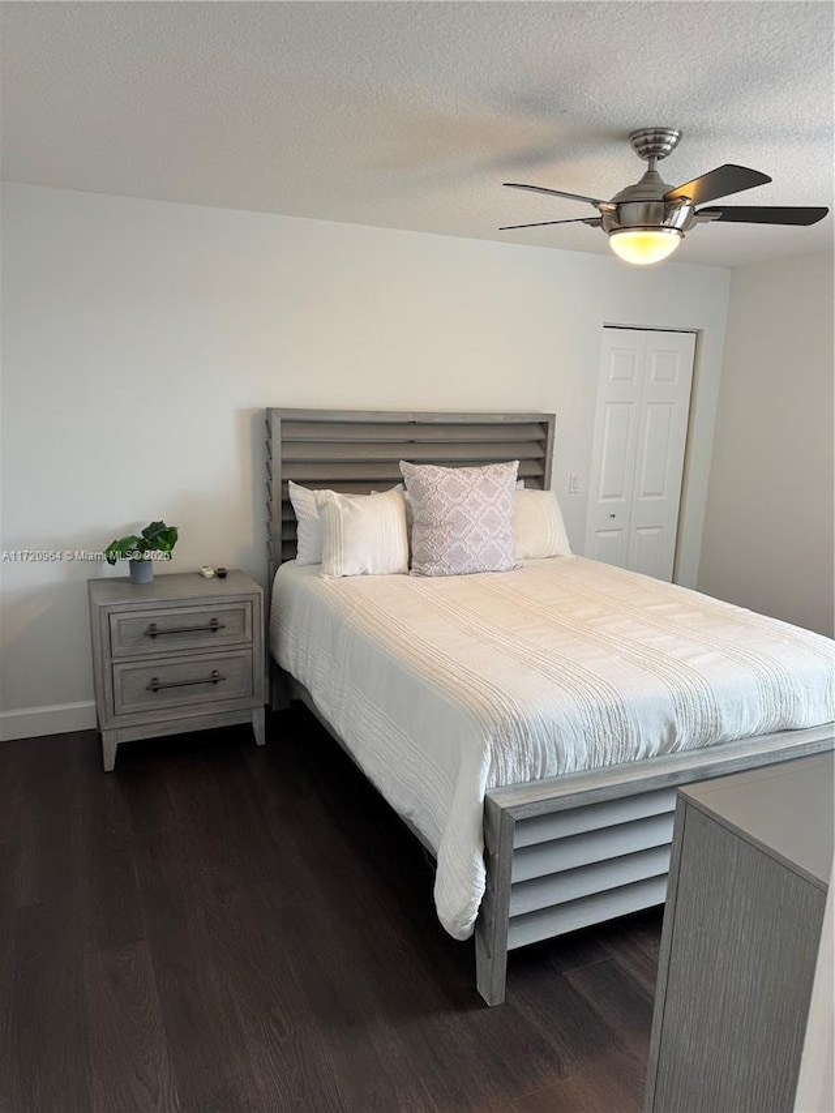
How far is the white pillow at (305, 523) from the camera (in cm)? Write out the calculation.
Edge pixels: (301, 485), (306, 566)
True span ≈ 37.5 cm
Span in pixels = √((306 - 301)² + (566 - 485)²) = 81 px
Focal length ≈ 780 px
Distance from the camera = focal length · true span / span in pixels = 780 · 37.5 / 81 = 361.1 cm
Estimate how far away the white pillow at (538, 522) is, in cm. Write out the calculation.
Edge pixels: (520, 484), (520, 561)
True span ≈ 39.1 cm
Span in pixels = 561 - 484 = 77 px
Distance from the camera = focal length · true span / span in pixels = 780 · 39.1 / 77 = 396.1 cm
